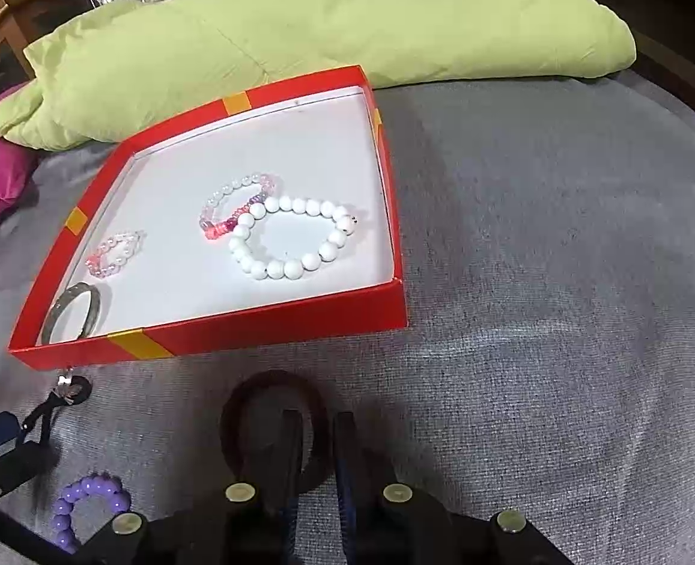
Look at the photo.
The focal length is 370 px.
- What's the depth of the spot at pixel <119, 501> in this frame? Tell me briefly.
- Close to 122 millimeters.
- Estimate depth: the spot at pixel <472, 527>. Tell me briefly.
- Maybe 66 millimeters.
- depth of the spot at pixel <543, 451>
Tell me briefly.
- 112 millimeters.
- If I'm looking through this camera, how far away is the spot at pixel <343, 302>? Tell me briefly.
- 140 millimeters or so.
